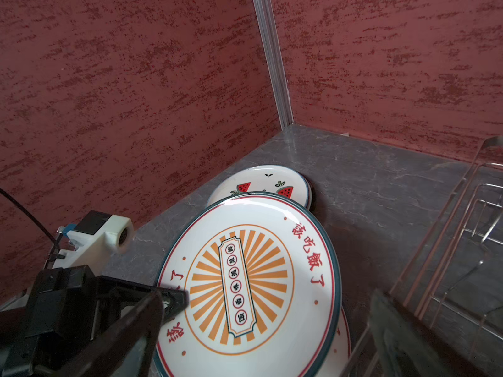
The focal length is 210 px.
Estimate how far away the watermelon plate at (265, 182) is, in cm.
46.4
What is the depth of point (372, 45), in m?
0.43
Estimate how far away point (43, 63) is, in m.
0.38
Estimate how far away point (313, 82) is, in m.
0.60
